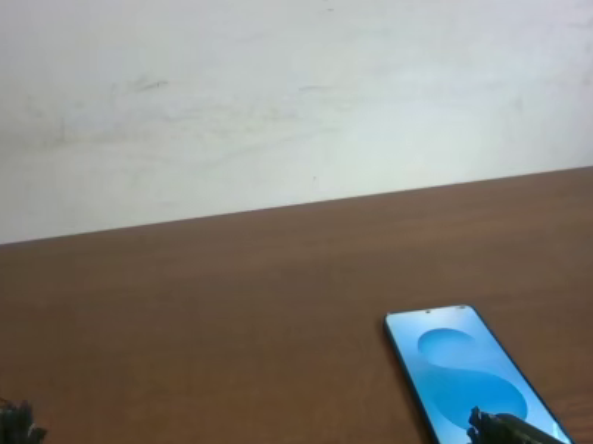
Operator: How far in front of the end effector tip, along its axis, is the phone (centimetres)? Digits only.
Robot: 19.3
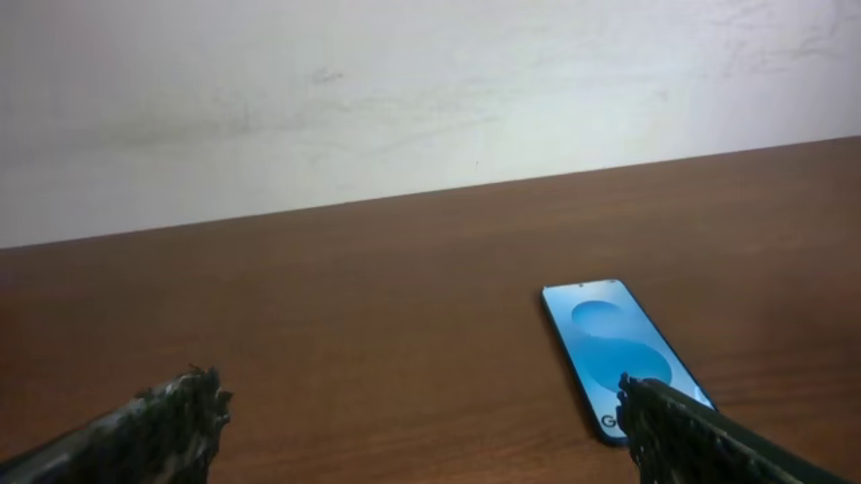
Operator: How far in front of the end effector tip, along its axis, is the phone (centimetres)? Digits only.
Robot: 19.3
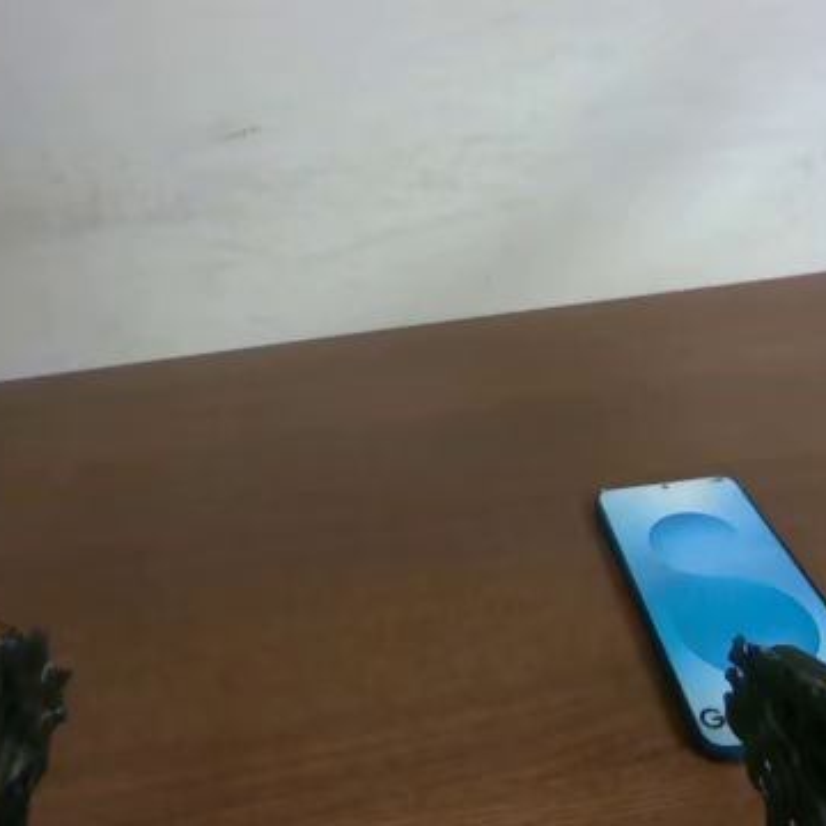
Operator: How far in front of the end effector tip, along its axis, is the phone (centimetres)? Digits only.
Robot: 19.3
